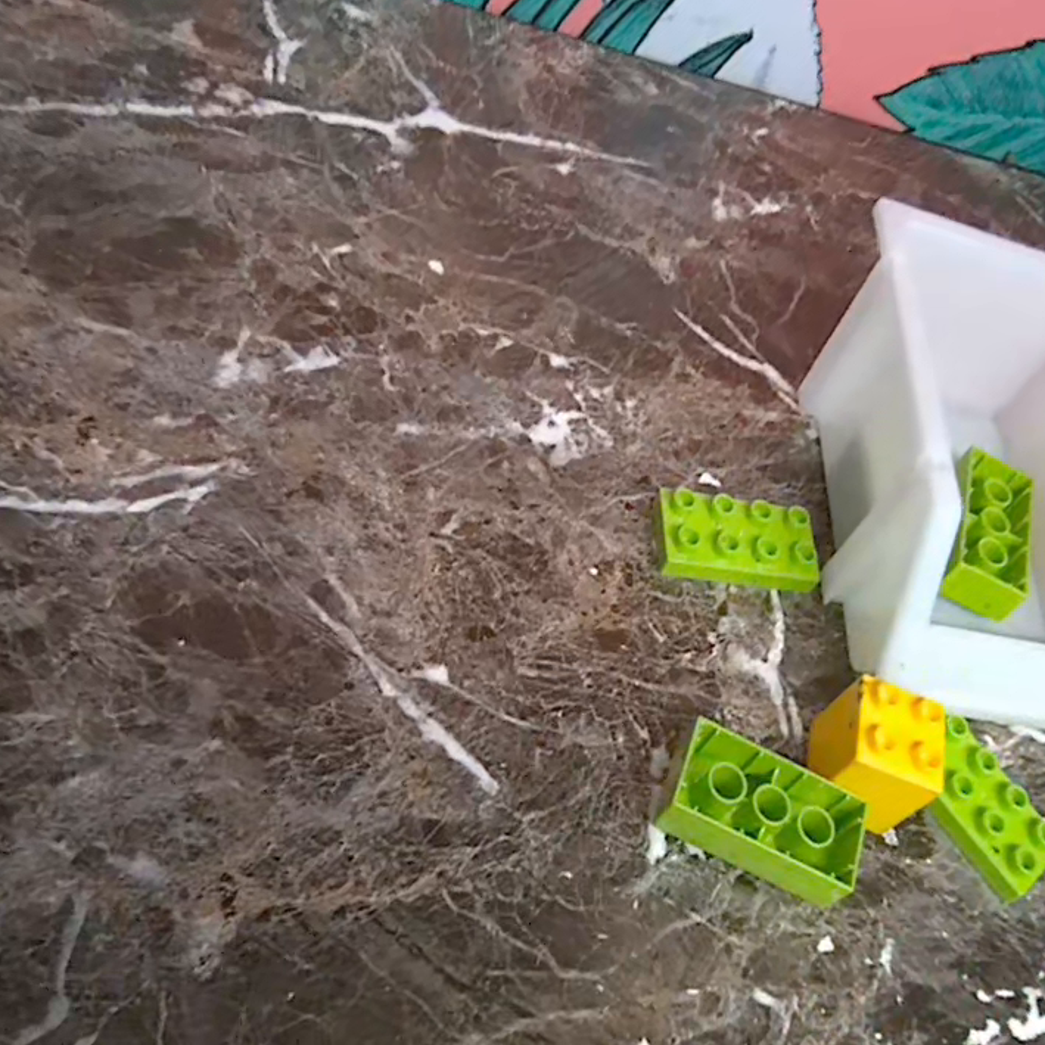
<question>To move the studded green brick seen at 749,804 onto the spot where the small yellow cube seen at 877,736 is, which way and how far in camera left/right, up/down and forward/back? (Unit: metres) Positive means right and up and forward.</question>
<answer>[0.041, 0.020, 0.001]</answer>
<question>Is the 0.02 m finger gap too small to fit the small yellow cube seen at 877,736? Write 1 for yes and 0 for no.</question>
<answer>1</answer>
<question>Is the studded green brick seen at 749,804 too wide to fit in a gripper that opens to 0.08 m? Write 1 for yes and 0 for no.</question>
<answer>0</answer>
